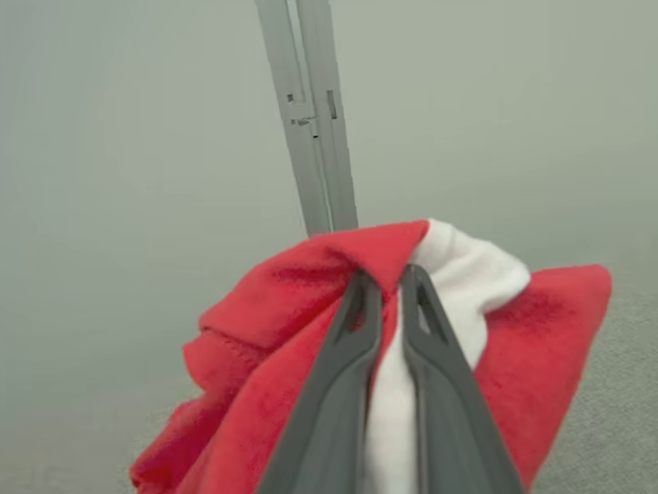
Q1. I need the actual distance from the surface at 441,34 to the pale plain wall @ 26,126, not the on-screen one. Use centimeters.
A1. The distance is about 48.4 cm.

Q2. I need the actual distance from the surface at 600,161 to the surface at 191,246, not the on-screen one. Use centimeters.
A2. The distance is about 62.9 cm.

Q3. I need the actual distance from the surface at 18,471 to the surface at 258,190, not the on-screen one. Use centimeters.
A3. The distance is about 37.8 cm.

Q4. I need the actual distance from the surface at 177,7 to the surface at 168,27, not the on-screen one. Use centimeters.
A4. The distance is about 2.2 cm.

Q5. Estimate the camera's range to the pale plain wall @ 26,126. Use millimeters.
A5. Looks like 500 mm.

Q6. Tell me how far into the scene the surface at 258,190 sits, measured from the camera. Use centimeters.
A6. Its depth is about 57.9 cm.

